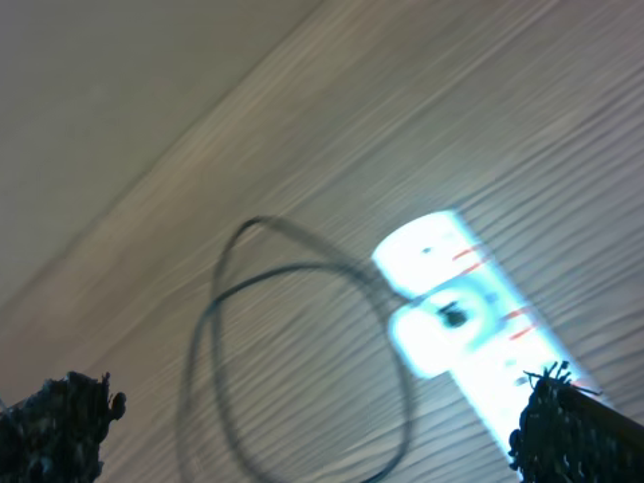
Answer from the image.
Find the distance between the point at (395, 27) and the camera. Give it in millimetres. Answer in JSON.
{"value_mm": 403}

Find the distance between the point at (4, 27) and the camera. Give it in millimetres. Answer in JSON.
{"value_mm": 333}

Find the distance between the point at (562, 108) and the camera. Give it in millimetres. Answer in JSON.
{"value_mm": 328}

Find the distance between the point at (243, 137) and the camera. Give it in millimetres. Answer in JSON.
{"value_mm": 462}

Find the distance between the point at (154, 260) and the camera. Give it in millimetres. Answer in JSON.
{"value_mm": 490}

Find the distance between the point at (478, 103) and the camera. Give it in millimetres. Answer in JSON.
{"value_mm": 357}

